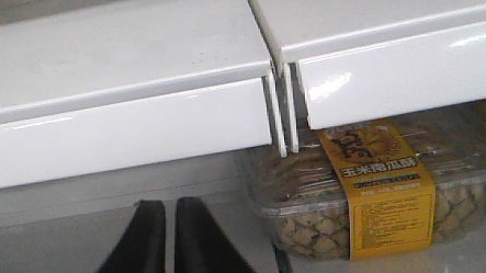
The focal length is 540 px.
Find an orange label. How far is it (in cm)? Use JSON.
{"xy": [375, 186], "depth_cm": 47.0}
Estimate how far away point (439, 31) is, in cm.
20.7
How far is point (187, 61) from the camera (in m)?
0.253
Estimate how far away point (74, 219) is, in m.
0.682
